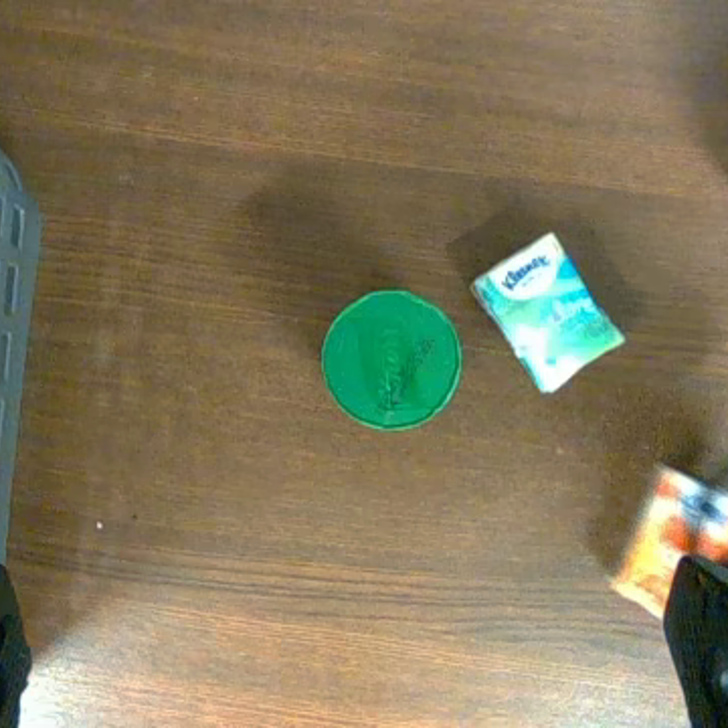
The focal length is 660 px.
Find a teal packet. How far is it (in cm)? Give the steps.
Position in the image: (532, 294)
Opposite edges: (509, 256), (583, 365)
Apparent span = √((583 − 509)² + (365 − 256)²) = 132 px
Actual span ≈ 7.2 cm
Distance = focal length × actual span / apparent span = 660 × 7.2 / 132 = 36.0 cm
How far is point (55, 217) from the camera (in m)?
0.402
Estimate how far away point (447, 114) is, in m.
0.396
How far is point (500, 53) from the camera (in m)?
0.396
